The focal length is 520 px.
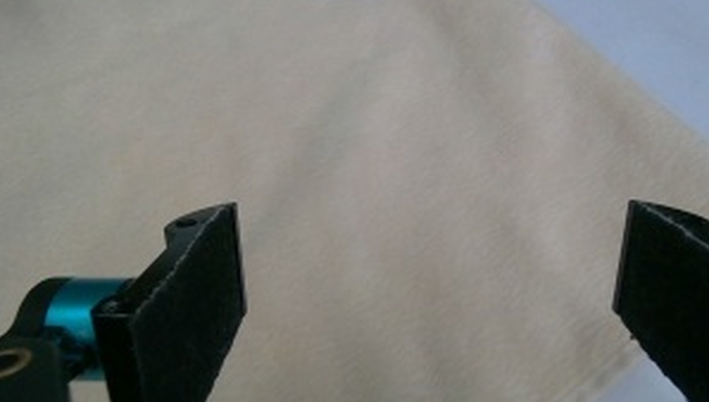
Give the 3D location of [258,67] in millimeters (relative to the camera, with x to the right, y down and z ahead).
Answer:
(-47, -65, 258)

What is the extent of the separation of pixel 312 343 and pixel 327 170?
0.076 metres

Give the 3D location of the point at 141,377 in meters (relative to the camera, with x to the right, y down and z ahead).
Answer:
(-0.027, 0.023, 0.067)

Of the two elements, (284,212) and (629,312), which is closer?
(629,312)

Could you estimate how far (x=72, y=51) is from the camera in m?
0.268

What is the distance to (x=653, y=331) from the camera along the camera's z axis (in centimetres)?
8.6

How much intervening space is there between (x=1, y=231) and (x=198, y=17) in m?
0.143

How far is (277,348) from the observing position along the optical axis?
0.178 m

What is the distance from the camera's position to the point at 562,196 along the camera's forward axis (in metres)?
0.212

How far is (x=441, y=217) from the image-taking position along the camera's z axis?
0.208m

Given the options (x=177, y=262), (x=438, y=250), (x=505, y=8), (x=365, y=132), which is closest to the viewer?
(x=177, y=262)

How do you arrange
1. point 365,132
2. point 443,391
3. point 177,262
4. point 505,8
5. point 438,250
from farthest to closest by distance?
1. point 505,8
2. point 365,132
3. point 438,250
4. point 443,391
5. point 177,262

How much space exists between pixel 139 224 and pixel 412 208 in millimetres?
109

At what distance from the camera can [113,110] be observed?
0.244 m

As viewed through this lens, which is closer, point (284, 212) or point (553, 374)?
point (553, 374)

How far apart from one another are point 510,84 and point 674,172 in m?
0.083

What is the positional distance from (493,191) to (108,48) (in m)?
0.204

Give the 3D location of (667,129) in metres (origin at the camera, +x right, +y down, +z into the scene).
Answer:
(0.144, -0.033, 0.231)

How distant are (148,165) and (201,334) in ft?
0.524

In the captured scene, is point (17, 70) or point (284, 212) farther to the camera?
point (17, 70)

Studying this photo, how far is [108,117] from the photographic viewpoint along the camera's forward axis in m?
0.241

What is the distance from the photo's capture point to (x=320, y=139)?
231 mm

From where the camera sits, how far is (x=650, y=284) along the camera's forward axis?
0.088m
